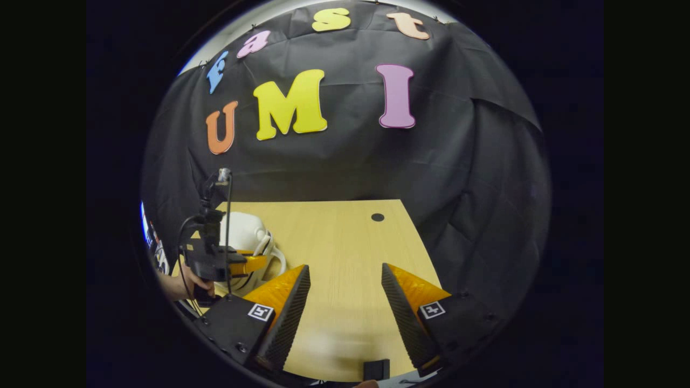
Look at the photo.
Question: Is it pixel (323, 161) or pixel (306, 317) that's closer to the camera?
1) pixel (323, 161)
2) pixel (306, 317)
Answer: 2) pixel (306, 317)

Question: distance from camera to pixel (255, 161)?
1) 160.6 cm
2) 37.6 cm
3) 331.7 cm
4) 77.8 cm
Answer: 4) 77.8 cm

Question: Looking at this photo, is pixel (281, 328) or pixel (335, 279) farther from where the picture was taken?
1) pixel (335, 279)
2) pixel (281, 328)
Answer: 1) pixel (335, 279)

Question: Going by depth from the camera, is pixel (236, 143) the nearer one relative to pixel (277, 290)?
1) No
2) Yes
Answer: 1) No

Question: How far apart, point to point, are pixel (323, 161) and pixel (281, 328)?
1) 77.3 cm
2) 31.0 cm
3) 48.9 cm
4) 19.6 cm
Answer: 1) 77.3 cm

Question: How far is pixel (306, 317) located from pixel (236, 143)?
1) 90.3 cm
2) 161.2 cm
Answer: 1) 90.3 cm

